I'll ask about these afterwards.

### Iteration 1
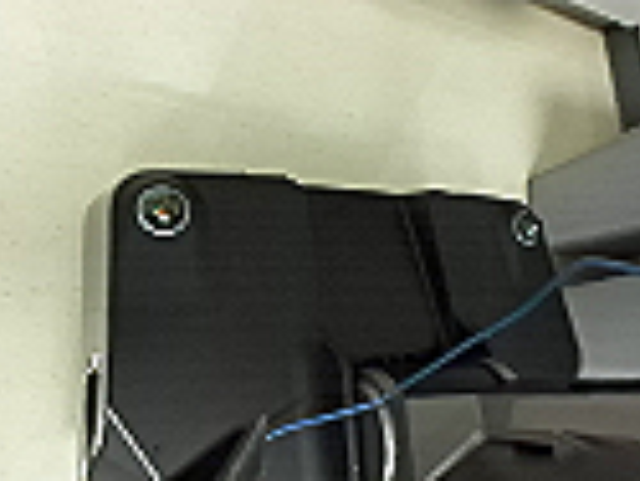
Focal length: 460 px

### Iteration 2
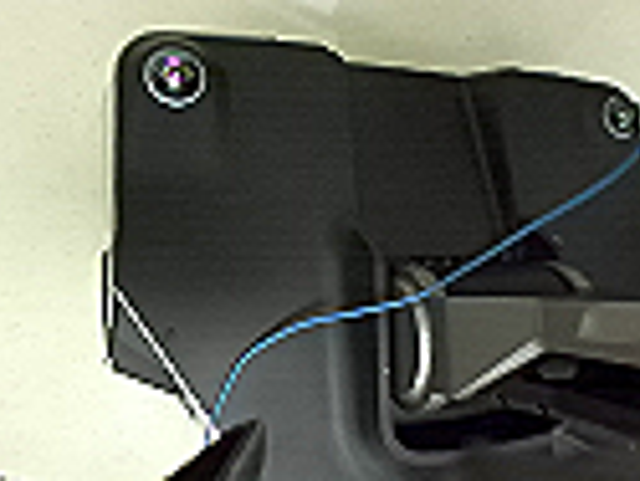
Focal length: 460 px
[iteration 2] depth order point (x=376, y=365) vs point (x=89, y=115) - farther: Point (x=89, y=115)
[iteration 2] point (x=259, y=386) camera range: 0.396 metres
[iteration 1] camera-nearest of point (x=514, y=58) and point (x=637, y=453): Point (x=637, y=453)
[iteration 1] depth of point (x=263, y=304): 0.506 metres
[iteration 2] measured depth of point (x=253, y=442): 0.116 metres
